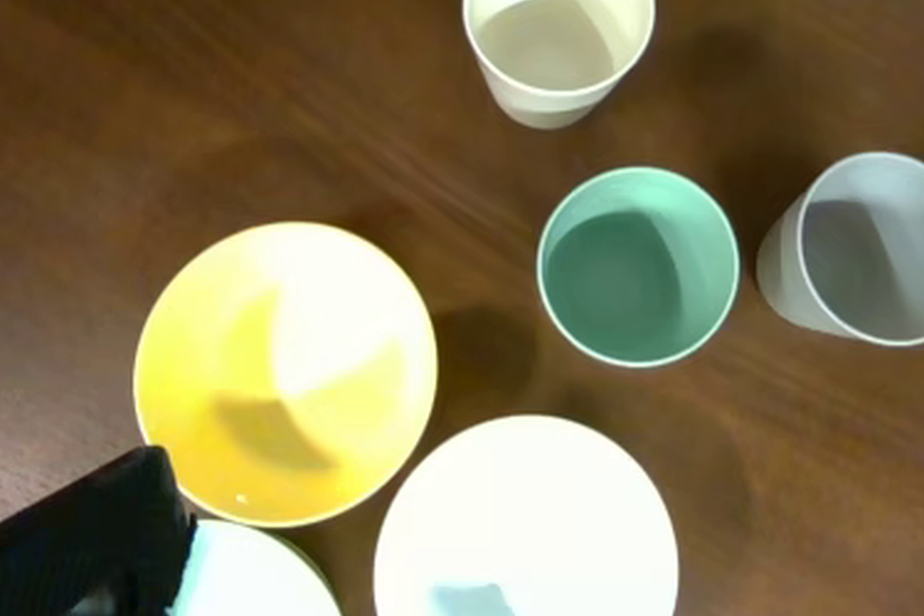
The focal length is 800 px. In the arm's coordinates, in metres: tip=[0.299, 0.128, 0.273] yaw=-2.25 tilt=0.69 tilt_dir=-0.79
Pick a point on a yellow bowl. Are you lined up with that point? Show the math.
Yellow bowl: pixel (284, 363)
Where the gripper would land if it went straight down: (517, 415)
Error right in the image ≈ -0.106 m
Error up in the image ≈ 0.021 m
Image right, in the arm's axes = (cos(yaw), sin(yaw)) = (cos(-2.25), sin(-2.25)) = (-0.628, -0.778)
Image up, in the arm's axes = (-sin(yaw), cos(yaw)) = (0.778, -0.628)
Move = error right × image right + error up × image up = -0.106 × (-0.628, -0.778) + 0.021 × (0.778, -0.628) = (0.083, 0.069) m
Target = tip + move = (0.299, 0.128) + (0.083, 0.069) = (0.382, 0.197) m
Length of the move = √(0.083² + 0.069²) = 0.108 m
Lined up (within 0.02 m)? 0.108 ≥ 0.02, so no
